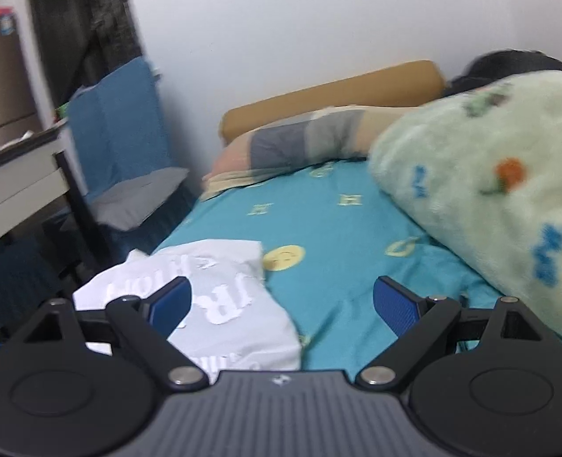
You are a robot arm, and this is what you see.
The z-distance from the camera to the sheet located at (334, 247) is 502 millimeters.
From the viewpoint of this photo, pixel (201, 136) is 1352 millimeters away.
The picture puts pixel (354, 33) at a depth of 1011 millimeters.
Pixel (18, 130) and the sheet located at (334, 247) are 1927 millimeters apart.
Measured point to point, pixel (201, 136) and pixel (114, 241) are 620 millimeters apart.
The distance between the camera and pixel (142, 192) comes out to 1054 millimeters.
Between pixel (114, 241) and pixel (18, 130), the one closer to the camera is pixel (114, 241).
Pixel (364, 25) sits 985 millimeters from the camera.
